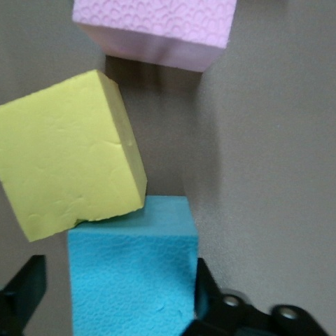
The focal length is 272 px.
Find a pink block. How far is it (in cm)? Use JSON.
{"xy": [153, 32], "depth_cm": 10.2}
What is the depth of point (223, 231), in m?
0.180
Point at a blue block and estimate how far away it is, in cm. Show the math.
Pixel: (134, 244)
Edge pixels: (69, 266), (196, 266)
Span in pixels = 196 - 69 = 127 px
True span: about 5.8 cm
Distance = focal length * true span / span in pixels = 272 * 5.8 / 127 = 12.4 cm
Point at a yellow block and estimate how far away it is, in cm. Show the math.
Pixel: (63, 154)
Edge pixels: (40, 91), (91, 220)
Span in pixels = sqrt((91 - 40)^2 + (220 - 91)^2) = 139 px
True span: about 6.0 cm
Distance = focal length * true span / span in pixels = 272 * 6.0 / 139 = 11.7 cm
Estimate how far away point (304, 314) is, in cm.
9.6
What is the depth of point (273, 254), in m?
0.181
